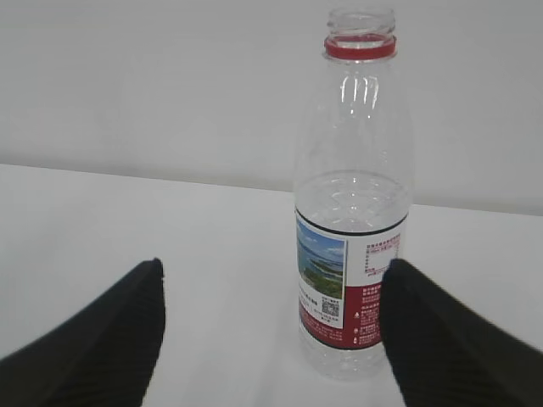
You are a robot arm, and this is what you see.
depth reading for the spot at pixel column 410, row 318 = 9.6 centimetres
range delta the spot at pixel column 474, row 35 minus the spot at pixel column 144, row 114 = -14.2 centimetres
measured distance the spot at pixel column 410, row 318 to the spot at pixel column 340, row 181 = 12.0 centimetres
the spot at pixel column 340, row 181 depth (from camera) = 21.1 centimetres
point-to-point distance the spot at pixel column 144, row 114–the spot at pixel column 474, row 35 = 36.8 centimetres
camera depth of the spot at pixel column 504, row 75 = 38.3 centimetres
